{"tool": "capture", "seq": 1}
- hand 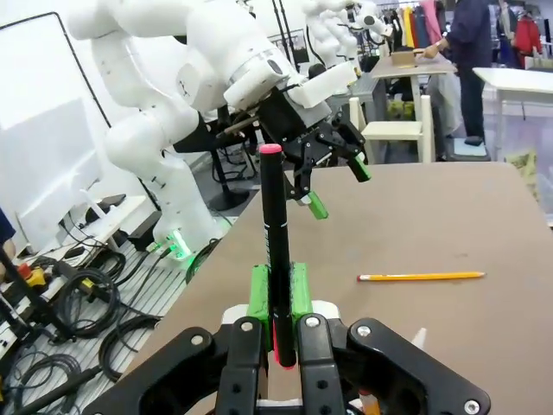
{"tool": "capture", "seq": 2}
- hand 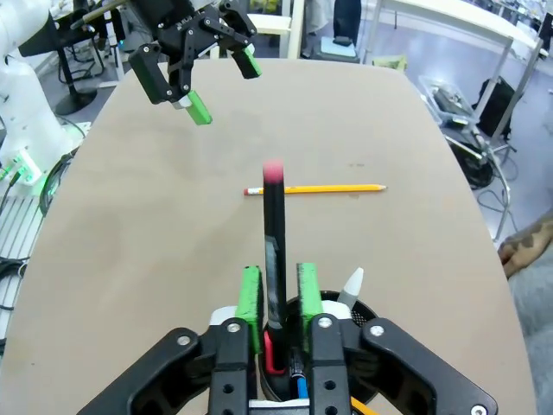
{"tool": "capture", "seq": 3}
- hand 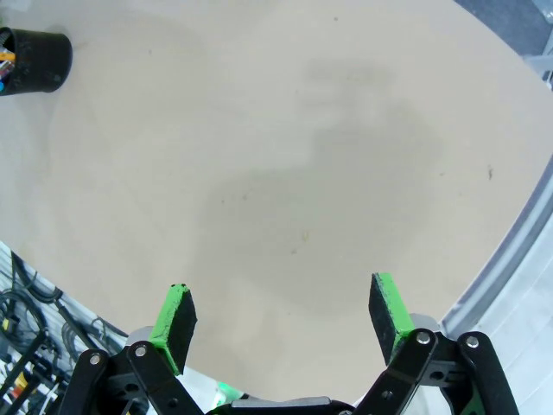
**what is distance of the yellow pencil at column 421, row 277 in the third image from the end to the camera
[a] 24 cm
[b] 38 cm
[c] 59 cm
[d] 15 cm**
[b] 38 cm

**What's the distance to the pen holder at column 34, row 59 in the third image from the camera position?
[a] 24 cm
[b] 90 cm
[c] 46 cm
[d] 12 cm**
[a] 24 cm

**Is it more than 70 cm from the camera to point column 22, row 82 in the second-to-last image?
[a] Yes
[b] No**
[b] No

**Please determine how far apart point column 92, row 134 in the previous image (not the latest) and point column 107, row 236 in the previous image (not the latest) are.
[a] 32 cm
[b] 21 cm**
[b] 21 cm

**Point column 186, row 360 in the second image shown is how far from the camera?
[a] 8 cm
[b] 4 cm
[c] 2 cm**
[a] 8 cm

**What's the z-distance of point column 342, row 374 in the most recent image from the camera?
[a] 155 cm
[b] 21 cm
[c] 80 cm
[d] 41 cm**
[d] 41 cm

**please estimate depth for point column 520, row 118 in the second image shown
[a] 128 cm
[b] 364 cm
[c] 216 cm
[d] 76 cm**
[c] 216 cm

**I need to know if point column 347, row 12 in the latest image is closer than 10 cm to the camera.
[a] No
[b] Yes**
[a] No

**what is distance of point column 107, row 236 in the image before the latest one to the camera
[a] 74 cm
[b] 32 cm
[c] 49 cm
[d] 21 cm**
[b] 32 cm

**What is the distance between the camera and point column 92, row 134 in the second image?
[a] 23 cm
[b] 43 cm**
[b] 43 cm

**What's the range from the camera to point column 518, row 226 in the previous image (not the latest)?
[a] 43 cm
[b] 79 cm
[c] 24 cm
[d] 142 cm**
[d] 142 cm

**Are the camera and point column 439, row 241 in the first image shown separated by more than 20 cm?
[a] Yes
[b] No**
[a] Yes

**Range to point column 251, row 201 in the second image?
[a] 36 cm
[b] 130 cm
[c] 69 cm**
[a] 36 cm

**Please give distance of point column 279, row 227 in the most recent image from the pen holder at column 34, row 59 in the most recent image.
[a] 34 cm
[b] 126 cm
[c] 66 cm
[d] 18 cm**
[a] 34 cm

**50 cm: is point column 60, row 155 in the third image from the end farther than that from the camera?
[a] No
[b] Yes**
[b] Yes

